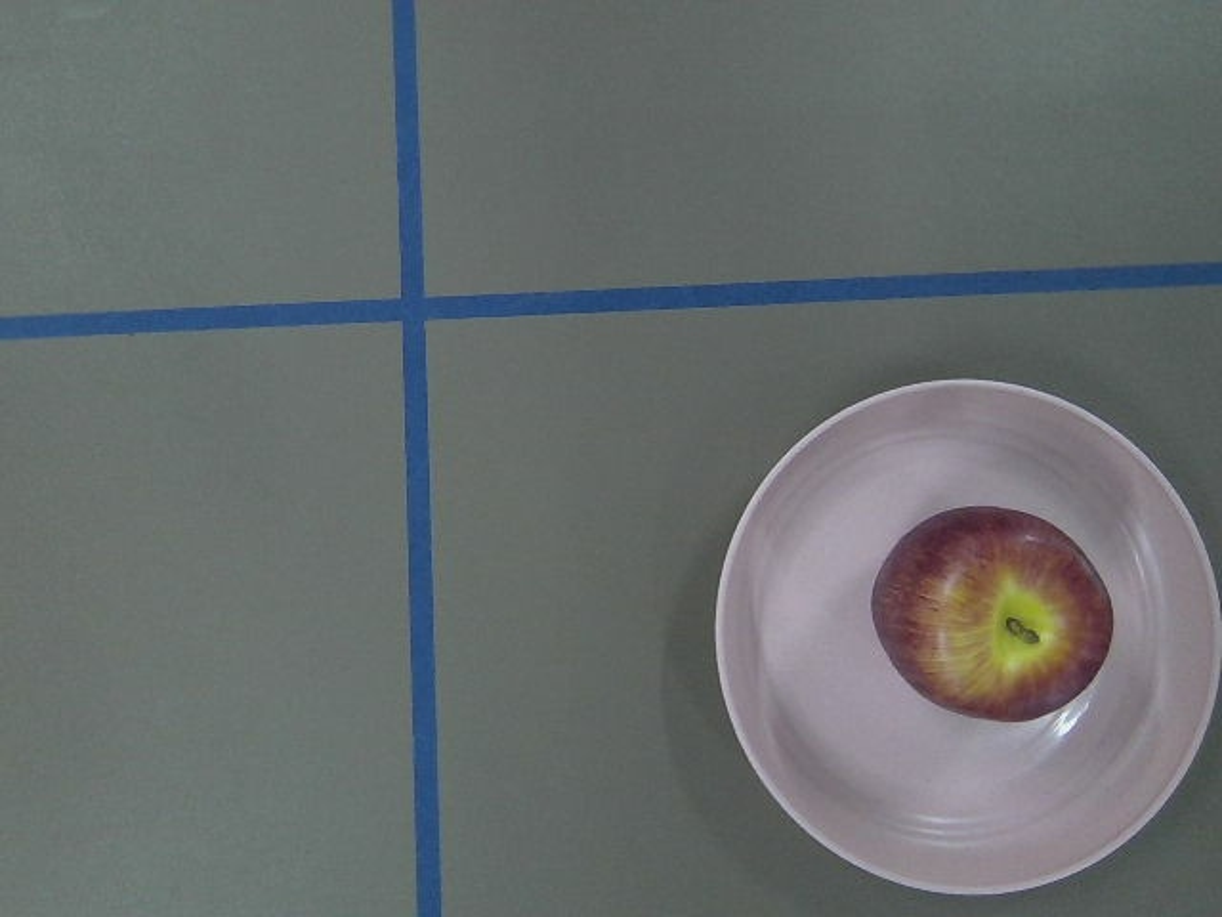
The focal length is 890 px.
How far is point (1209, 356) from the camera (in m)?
0.383
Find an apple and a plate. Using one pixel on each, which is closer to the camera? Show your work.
Apple: at (991, 614), depth ~ 30.7 cm
Plate: at (802, 574), depth ~ 37.3 cm
Compare the depths: 30.7 < 37.3
Answer: apple
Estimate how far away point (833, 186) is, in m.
0.390
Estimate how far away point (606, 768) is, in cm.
37.4
